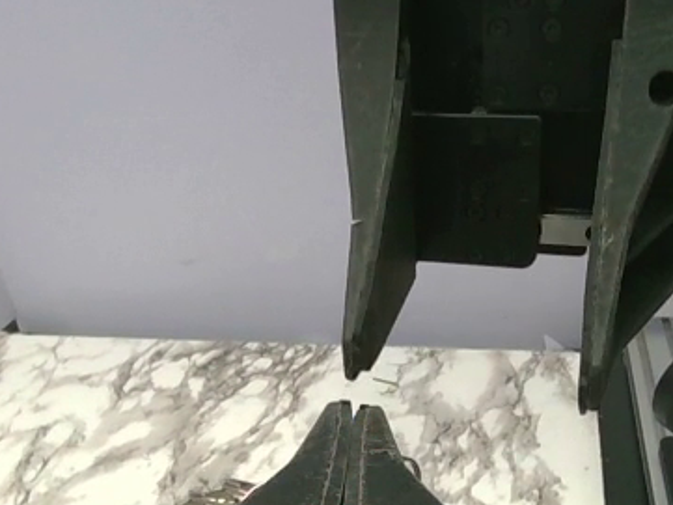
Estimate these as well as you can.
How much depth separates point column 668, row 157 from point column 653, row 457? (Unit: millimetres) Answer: 372 millimetres
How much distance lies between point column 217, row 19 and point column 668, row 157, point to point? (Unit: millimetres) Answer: 622 millimetres
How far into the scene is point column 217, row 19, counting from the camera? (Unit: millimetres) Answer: 745 millimetres
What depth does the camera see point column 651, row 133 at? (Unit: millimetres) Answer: 176 millimetres
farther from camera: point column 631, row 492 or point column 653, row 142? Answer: point column 631, row 492
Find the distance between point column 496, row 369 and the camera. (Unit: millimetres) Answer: 711 millimetres
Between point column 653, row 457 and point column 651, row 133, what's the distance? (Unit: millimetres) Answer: 470 millimetres
